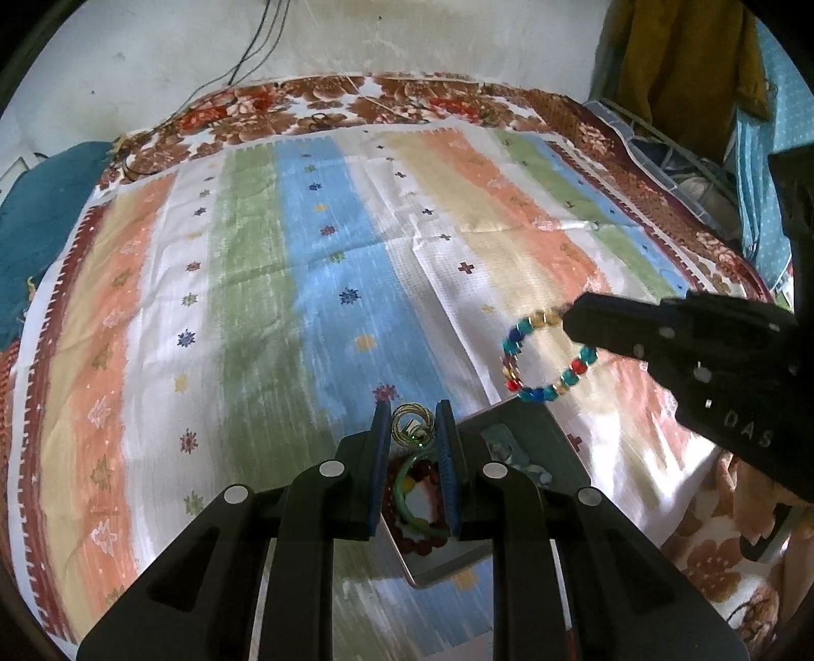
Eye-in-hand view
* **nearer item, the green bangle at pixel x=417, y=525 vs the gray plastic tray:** The green bangle
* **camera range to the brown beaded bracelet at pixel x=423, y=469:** 9.4 in
